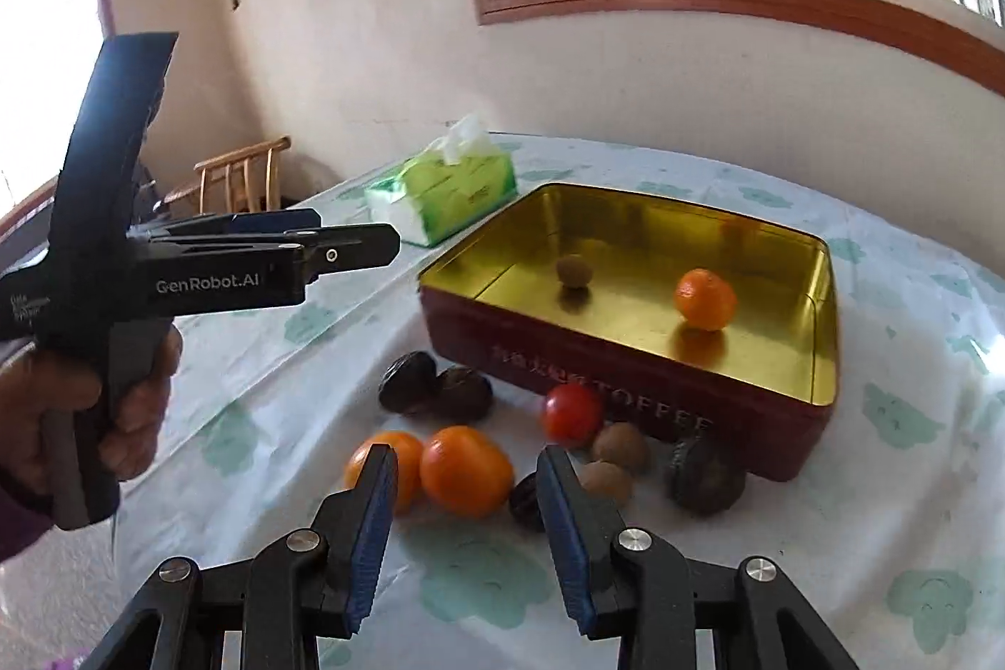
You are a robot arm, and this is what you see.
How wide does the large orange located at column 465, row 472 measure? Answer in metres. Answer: Around 0.040 metres
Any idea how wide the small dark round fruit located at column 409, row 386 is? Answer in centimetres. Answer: Around 3.0 centimetres
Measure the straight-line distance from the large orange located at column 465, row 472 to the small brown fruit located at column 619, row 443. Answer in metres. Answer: Around 0.068 metres
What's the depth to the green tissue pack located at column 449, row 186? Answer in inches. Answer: Around 15.3 inches
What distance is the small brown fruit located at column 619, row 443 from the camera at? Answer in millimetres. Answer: Around 180 millimetres
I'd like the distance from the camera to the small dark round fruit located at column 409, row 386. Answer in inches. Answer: Around 9.0 inches
